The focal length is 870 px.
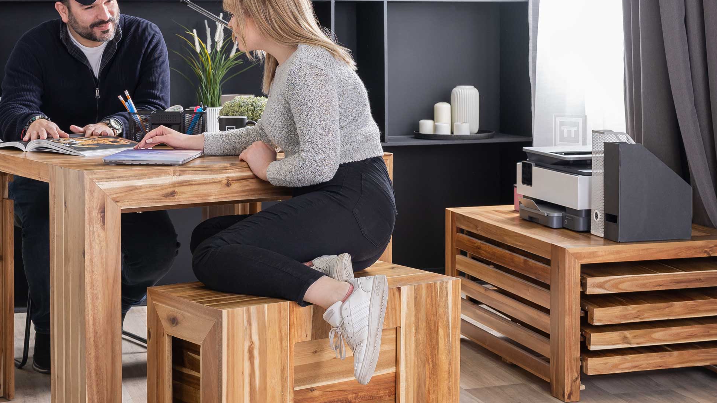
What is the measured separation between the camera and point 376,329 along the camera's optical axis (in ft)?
5.58

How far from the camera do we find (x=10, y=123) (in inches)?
99.0

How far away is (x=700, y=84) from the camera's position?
2611 millimetres

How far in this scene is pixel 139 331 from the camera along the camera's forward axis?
10.1 ft

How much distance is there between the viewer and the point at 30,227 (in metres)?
2.56

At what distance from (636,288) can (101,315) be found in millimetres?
1393

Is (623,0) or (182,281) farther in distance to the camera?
(182,281)

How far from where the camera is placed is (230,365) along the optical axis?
1.64 m

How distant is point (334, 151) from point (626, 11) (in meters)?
1.41

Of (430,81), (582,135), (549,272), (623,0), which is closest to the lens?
(549,272)

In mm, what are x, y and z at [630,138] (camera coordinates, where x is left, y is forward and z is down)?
(-789, 2537, -184)

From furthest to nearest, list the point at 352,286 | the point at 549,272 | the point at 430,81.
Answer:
the point at 430,81 → the point at 549,272 → the point at 352,286

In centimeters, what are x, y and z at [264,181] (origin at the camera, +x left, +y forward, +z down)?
(22, 202, -5)

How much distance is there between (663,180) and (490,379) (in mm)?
748

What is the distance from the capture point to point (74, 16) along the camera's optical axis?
8.82 feet

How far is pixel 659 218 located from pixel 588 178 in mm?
226

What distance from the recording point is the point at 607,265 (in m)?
2.45

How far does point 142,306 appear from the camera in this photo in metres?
3.47

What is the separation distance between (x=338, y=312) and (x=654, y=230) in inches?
44.3

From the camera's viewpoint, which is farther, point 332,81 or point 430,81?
point 430,81

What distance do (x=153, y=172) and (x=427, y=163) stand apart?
2238mm

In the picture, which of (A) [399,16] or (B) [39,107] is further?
(A) [399,16]

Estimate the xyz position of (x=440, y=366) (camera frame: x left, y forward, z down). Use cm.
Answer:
(-18, 192, 36)
